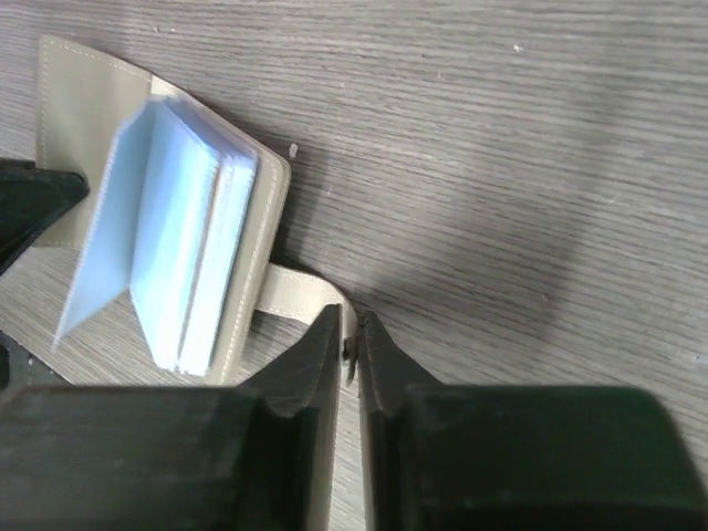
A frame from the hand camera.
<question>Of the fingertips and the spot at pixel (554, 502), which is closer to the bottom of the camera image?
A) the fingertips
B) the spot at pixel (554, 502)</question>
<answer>B)</answer>
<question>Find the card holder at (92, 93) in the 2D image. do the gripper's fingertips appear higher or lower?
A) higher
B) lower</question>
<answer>B)</answer>
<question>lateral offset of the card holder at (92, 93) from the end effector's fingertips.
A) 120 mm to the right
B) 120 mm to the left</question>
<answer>B)</answer>
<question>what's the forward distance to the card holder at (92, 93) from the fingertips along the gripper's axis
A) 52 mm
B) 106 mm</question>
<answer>B)</answer>
